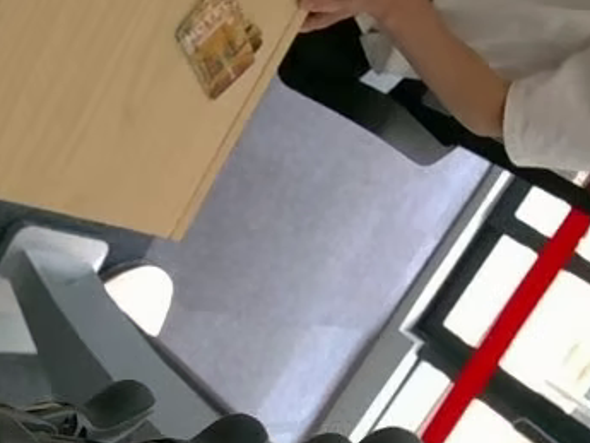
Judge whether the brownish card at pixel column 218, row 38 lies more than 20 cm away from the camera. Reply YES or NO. YES
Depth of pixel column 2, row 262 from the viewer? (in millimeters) Depth: 1525 mm.
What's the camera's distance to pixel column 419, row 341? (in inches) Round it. I'd estimate 150 in.
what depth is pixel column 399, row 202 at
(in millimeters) That's 3082 mm.
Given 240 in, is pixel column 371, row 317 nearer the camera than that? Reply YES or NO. YES
